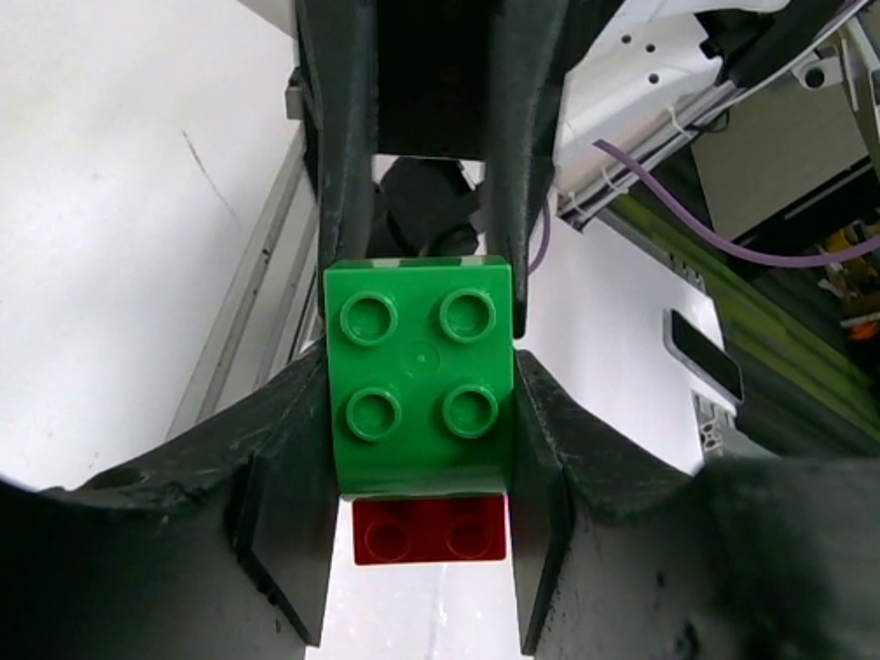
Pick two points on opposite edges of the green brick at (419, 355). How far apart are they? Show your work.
True size ~ 4.1 cm
Edges: (417, 261), (424, 494)
Size in pixels = sqrt((424 - 417)**2 + (494 - 261)**2) = 233 px
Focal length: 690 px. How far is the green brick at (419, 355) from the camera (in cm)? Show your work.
Distance from the camera = focal length * true size / size in pixels = 690 * 4.1 / 233 = 12.1 cm
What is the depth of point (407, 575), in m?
0.48
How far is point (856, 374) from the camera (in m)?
4.16
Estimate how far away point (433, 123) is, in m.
0.20
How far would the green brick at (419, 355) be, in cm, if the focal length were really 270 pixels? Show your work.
Distance from the camera = focal length * true size / size in pixels = 270 * 4.1 / 233 = 4.8 cm
